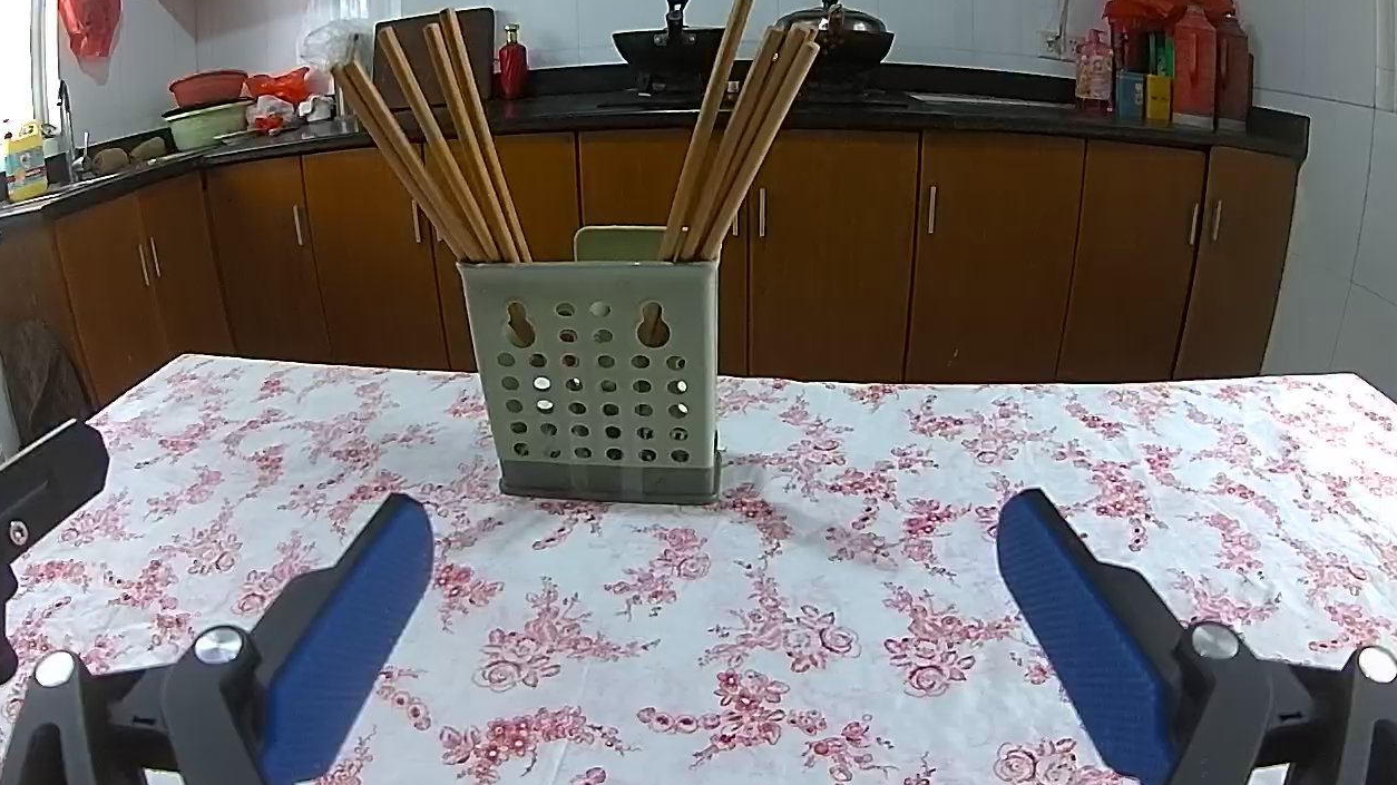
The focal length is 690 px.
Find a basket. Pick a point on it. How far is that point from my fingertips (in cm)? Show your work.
Where the fingertips would meet: pixel (722, 500), depth ≈ 12.9 cm
Basket: pixel (598, 355), depth ≈ 34.5 cm
Ahead = object depth − fingertip depth = 34.5 − 12.9 = 21.6 cm
Right of the fingertips ≈ -6.1 cm
Down from the fingertips ≈ -1.4 cm
Straight-line distance = √(ahead² + right² + down²) = √(21.6² + (-6.1)² + (-1.4)²) = 22.5 cm
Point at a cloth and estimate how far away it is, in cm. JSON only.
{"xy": [772, 737], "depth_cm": 22.7}
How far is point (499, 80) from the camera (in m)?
1.915
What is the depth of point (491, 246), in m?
0.323
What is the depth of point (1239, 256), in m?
1.450
